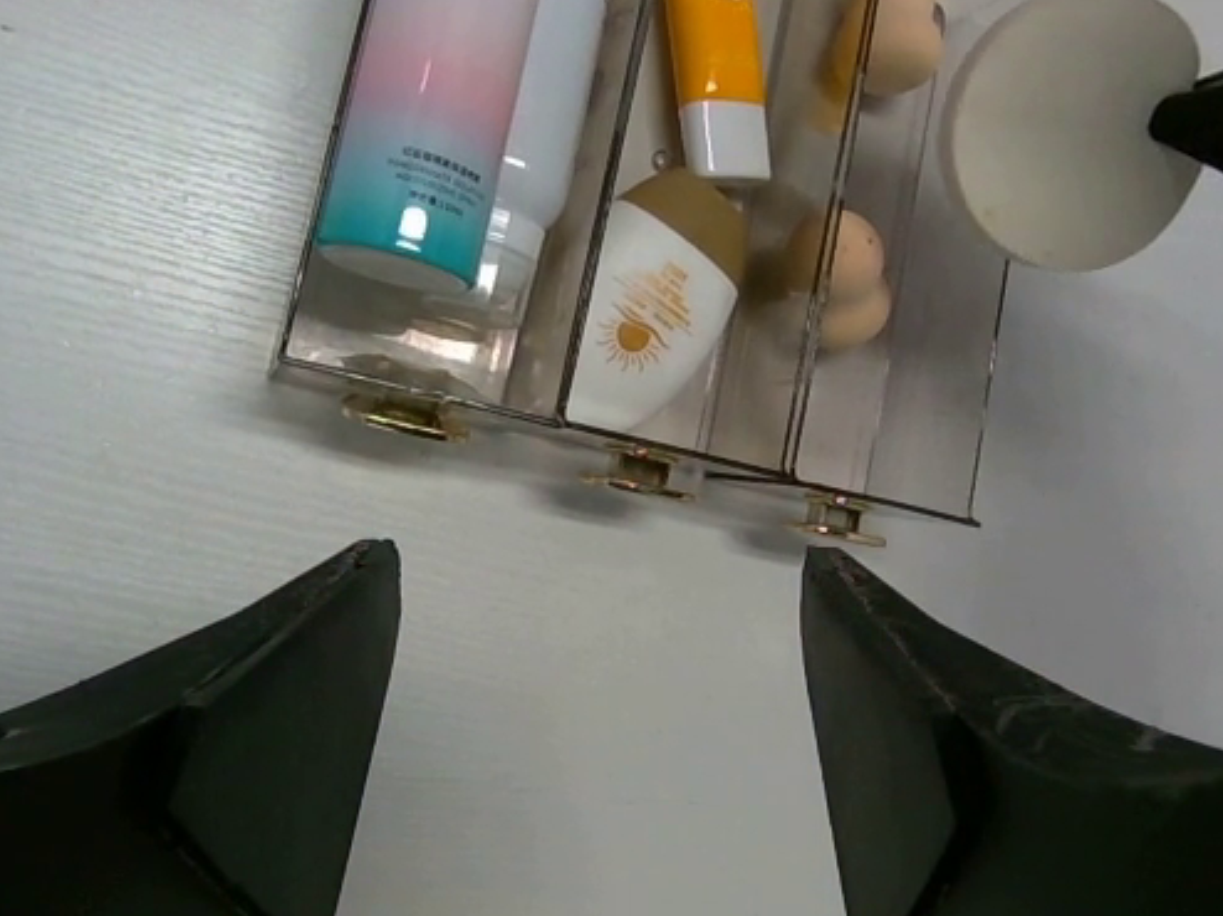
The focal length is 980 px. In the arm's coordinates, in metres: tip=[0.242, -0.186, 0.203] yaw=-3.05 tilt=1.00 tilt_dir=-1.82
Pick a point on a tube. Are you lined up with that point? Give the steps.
Tube: pixel (716, 58)
Spot straight below the gripper: (351, 523)
Offset right in the picture ≈ 0.118 m
Offset up in the picture ≈ 0.164 m
Picture right, in the arm's axes = (cos(yaw), sin(yaw)) = (cos(-3.05), sin(-3.05)) = (-0.996, -0.091)
Picture up, in the arm's axes = (-sin(yaw), cos(yaw)) = (0.091, -0.996)
Move = offset right × picture right + offset up × picture up = 0.118 × (-0.996, -0.091) + 0.164 × (0.091, -0.996) = (-0.103, -0.174) m
New position = tip + move = (0.242, -0.186) + (-0.103, -0.174) = (0.139, -0.360) m
Distance to move = √((-0.103)² + (-0.174)²) = 0.202 m
Lined up (within 0.02 m)? 0.202 ≥ 0.02, so no
